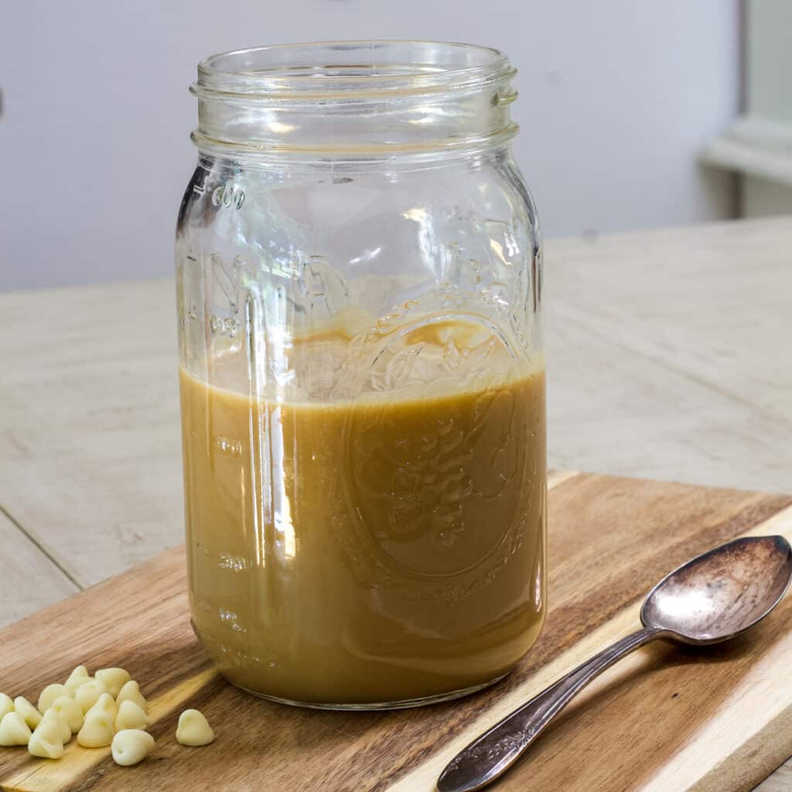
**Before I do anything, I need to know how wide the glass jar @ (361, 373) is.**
That'd be about 3.7 inches.

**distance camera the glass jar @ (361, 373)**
About 19.8 inches from the camera.

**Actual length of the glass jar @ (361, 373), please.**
Around 6.8 inches, longest side.

